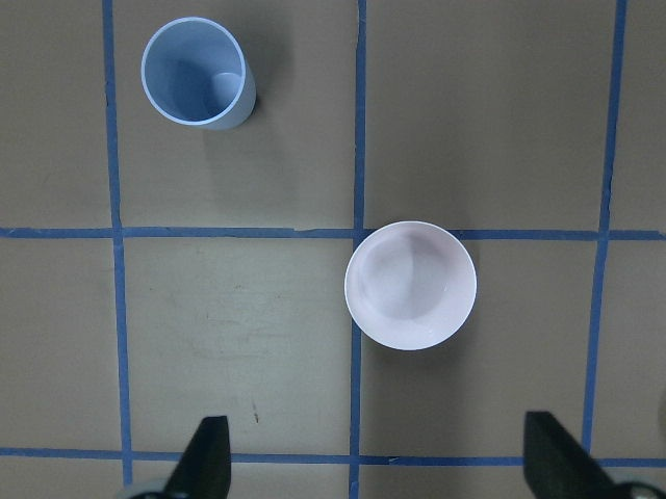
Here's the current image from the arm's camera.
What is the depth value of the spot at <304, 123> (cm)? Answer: 46.7 cm
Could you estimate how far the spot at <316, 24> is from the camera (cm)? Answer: 45.6 cm
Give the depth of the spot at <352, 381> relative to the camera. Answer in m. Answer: 0.496 m
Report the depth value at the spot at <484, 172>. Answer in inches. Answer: 18.5 in
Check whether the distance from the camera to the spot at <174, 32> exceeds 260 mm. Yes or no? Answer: yes
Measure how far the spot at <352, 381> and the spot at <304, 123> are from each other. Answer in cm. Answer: 26.5 cm
